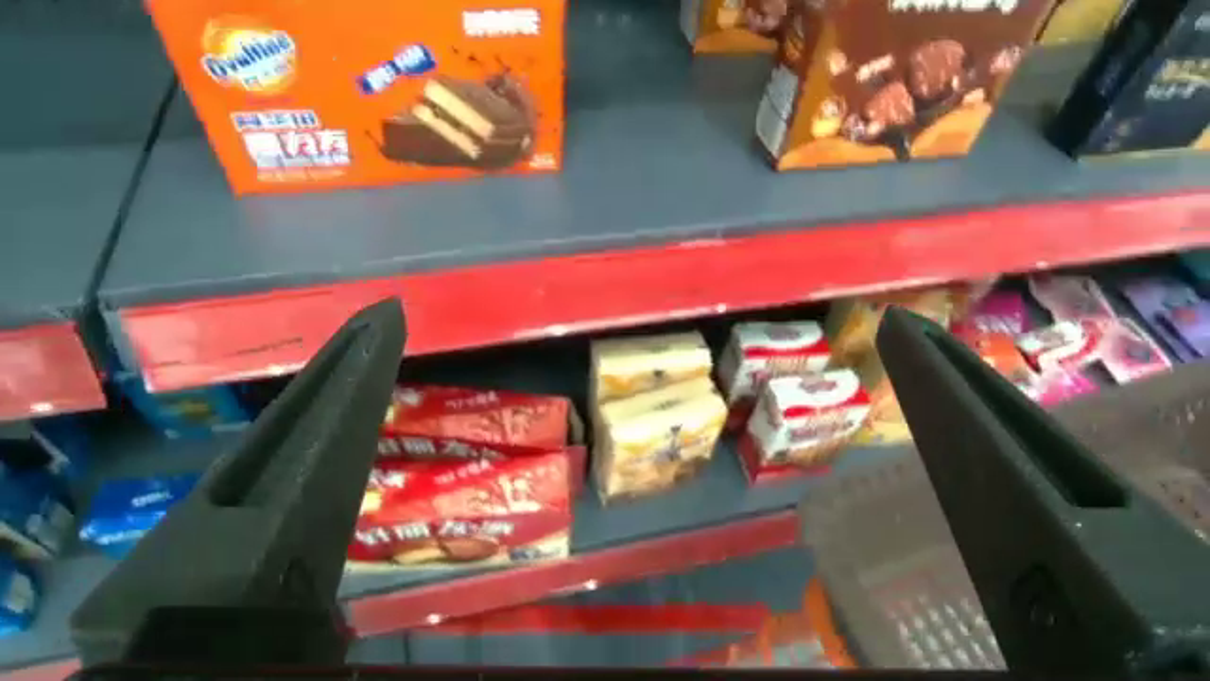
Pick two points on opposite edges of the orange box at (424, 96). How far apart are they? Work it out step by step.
Physical span ~ 17.5 cm
Opposite edges: (190, 96), (562, 96)
Apparent span = 562 - 190 = 372 px
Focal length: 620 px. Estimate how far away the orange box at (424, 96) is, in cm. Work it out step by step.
Distance from the camera = focal length * physical span / apparent span = 620 * 17.5 / 372 = 29.2 cm
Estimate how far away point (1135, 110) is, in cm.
39.0
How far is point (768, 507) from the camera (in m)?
0.76
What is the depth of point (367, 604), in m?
0.66
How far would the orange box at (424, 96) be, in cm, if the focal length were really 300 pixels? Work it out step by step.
Distance from the camera = focal length * physical span / apparent span = 300 * 17.5 / 372 = 14.1 cm
